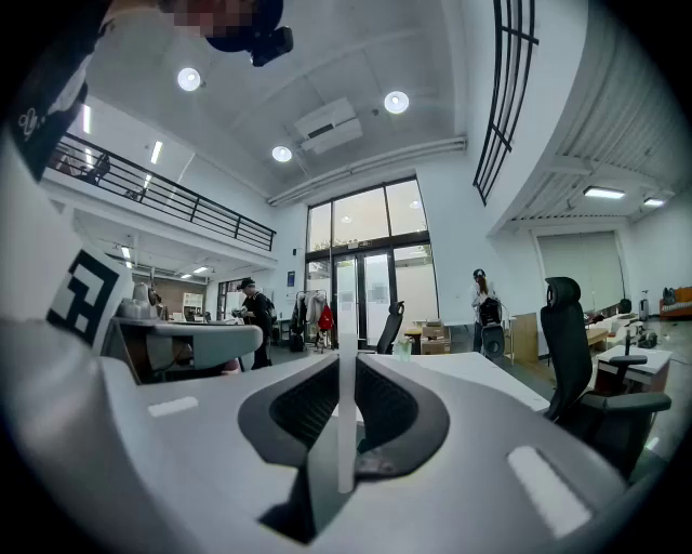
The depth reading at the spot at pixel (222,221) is 3.65 m.
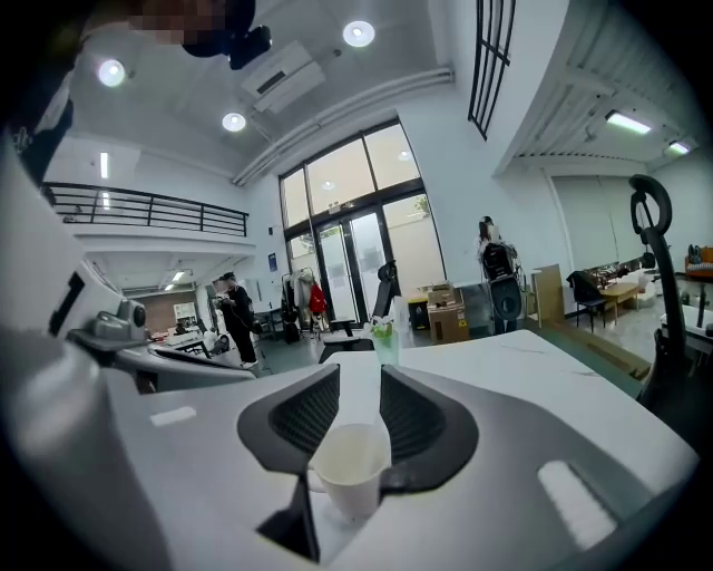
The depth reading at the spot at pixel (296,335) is 3.54 m.
